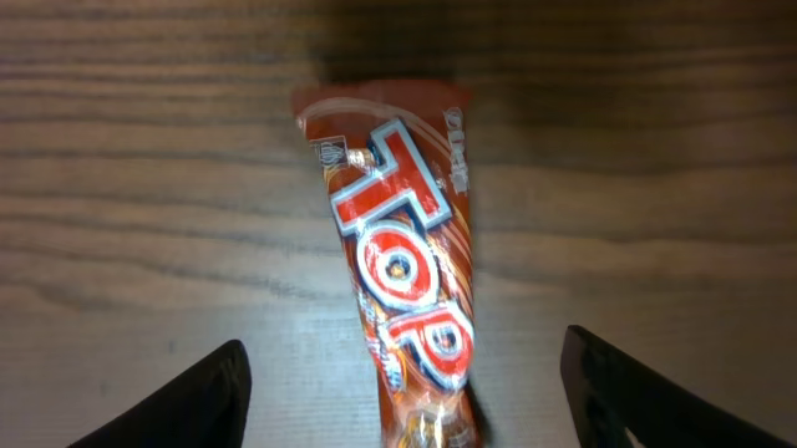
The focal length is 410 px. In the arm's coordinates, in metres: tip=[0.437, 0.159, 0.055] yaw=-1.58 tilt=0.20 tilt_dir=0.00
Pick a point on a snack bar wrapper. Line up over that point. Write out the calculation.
Snack bar wrapper: at (382, 126)
Going straight down, the gripper lands at: (395, 305)
Offset right in the image: about -0.004 m
Offset up in the image: about 0.056 m
Image right, in the arm's axes = (cos(yaw), sin(yaw)) = (cos(-1.58), sin(-1.58)) = (-0.009, -1.000)
Image up, in the arm's axes = (-sin(yaw), cos(yaw)) = (1.000, -0.009)
Move = offset right * image right + offset up * image up = -0.004 * (-0.009, -1.000) + 0.056 * (1.000, -0.009) = (0.056, 0.003) m
Target = tip + move = (0.437, 0.159) + (0.056, 0.003) = (0.493, 0.162) m
Distance to move = sqrt(0.056^2 + 0.003^2) = 0.056 m
Already lined up (within 0.02 m)? 0.056 >= 0.02, so no
